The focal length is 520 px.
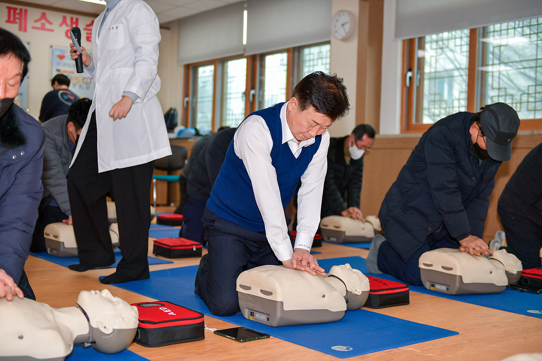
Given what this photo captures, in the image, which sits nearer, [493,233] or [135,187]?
[135,187]

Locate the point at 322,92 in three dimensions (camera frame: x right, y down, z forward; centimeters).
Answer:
(18, -30, 180)

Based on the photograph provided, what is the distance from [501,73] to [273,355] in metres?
3.83

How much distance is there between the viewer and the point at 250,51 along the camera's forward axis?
681 centimetres

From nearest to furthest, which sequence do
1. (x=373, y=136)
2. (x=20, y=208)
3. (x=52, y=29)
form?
(x=20, y=208) < (x=373, y=136) < (x=52, y=29)

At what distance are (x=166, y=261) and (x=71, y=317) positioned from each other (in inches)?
66.6

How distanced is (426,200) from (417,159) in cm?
24

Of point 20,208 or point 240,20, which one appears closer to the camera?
point 20,208

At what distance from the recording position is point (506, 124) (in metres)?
2.39

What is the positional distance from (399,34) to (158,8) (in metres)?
3.58

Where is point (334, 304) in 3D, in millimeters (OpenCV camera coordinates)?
(230, 452, 1905)

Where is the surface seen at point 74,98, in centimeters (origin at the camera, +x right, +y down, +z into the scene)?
(-162, -68, 432)

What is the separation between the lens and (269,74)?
689 centimetres

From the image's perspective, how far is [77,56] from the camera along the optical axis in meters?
2.49

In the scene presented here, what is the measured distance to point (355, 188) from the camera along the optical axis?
4445 millimetres

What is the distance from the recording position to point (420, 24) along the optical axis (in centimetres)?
491

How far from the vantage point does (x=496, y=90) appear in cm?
454

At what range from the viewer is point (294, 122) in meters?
1.88

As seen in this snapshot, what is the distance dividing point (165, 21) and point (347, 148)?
4.68 metres

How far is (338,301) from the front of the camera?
1.92 metres

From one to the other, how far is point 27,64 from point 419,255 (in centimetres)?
209

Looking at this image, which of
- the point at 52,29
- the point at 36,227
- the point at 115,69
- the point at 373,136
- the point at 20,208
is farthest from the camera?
the point at 52,29

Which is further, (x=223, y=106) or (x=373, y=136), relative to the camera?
(x=223, y=106)
